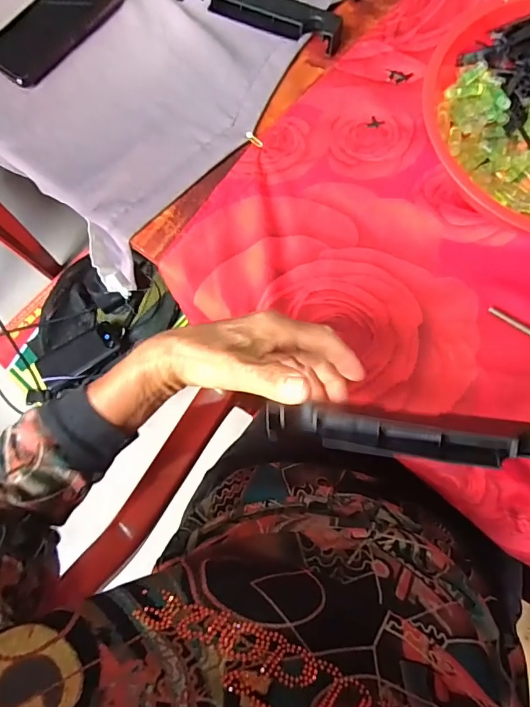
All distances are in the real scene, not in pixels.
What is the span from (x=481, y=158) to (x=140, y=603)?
0.470 meters

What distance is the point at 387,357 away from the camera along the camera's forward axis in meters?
0.416

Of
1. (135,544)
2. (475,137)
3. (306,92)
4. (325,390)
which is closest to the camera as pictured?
(325,390)

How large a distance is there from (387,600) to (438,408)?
6.87 inches

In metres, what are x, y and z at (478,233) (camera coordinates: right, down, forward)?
(0.206, -0.115, 0.443)

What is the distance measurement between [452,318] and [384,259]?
84mm

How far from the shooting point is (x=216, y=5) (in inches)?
20.92

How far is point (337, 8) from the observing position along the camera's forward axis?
1.734ft

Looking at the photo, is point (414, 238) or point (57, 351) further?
point (57, 351)

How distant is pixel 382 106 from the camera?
48.8 cm

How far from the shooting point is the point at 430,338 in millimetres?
420

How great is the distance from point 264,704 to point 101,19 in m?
0.657

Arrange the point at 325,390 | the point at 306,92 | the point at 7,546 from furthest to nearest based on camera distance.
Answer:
the point at 306,92
the point at 325,390
the point at 7,546

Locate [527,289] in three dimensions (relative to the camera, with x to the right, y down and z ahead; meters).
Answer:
(0.248, -0.060, 0.434)

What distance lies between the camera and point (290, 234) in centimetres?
45.0

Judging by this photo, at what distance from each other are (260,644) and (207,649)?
0.088ft

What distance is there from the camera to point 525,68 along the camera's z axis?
42.3 centimetres

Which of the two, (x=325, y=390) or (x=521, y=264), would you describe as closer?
(x=325, y=390)

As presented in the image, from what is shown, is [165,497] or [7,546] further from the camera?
[165,497]

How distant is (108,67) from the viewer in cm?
51.5

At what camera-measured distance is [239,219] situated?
455mm

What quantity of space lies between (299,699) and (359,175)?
1.449ft

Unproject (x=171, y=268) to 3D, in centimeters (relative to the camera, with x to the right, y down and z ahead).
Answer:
(-9.3, -8.3, 44.7)
